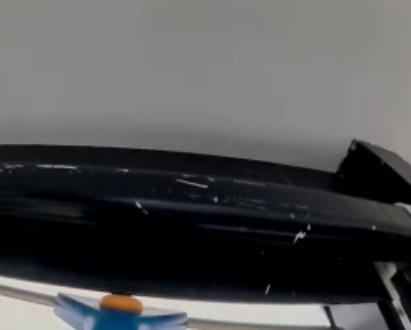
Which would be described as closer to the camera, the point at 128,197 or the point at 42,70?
the point at 128,197

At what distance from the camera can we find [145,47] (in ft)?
0.651

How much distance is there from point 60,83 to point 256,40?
17.5 cm

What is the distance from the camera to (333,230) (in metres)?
0.153

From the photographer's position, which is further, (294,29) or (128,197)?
(294,29)

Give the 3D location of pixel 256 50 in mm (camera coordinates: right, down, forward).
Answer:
(47, -98, 219)

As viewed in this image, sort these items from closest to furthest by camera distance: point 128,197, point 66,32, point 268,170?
point 128,197 < point 66,32 < point 268,170

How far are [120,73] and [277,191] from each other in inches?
6.20

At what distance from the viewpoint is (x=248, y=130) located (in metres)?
0.253

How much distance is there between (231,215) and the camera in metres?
0.125

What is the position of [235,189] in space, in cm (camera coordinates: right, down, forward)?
(1.7, 1.3, 13.6)

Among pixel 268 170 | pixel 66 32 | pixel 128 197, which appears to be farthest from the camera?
pixel 268 170

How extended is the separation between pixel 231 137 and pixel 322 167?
118 mm

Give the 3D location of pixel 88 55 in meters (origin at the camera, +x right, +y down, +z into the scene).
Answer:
(-0.092, -0.099, 0.189)

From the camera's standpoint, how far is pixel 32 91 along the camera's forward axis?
0.617ft

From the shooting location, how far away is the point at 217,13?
0.651 feet

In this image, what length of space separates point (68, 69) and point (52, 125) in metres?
0.058

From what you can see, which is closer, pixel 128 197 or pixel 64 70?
pixel 128 197

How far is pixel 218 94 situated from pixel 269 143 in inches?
2.95

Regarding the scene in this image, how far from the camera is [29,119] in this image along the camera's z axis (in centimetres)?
19.8

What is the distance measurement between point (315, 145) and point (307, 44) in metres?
0.101

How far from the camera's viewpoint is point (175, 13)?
192mm

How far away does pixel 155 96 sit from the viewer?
8.64 inches
